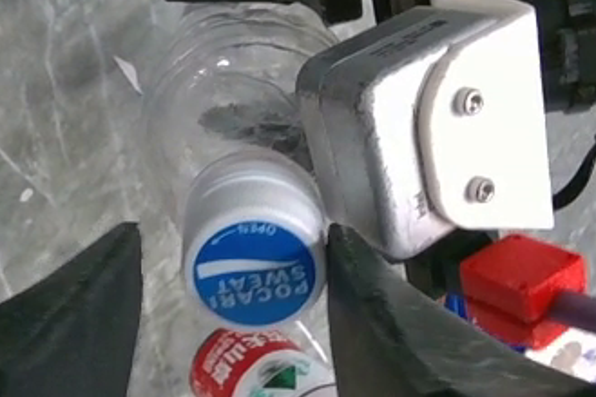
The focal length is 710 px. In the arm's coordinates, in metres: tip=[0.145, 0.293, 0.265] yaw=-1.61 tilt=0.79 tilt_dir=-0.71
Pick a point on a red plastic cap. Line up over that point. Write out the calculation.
Red plastic cap: at (515, 280)
Where the gripper would land: (230, 242)
Error right in the picture ≈ 0.041 m
Error up in the picture ≈ -0.002 m
Picture right, in the arm's axes = (cos(yaw), sin(yaw)) = (cos(-1.61), sin(-1.61)) = (-0.039, -0.999)
Picture up, in the arm's axes = (-sin(yaw), cos(yaw)) = (0.999, -0.039)
Move = error right × picture right + error up × picture up = 0.041 × (-0.039, -0.999) + (-0.002) × (0.999, -0.039) = (-0.004, -0.041) m
New position = tip + move = (0.145, 0.293) + (-0.004, -0.041) = (0.141, 0.252) m
Length of the move = √((-0.004)² + (-0.041)²) = 0.041 m
Lined up before moving (within 0.02 m)? 0.041 ≥ 0.02, so no
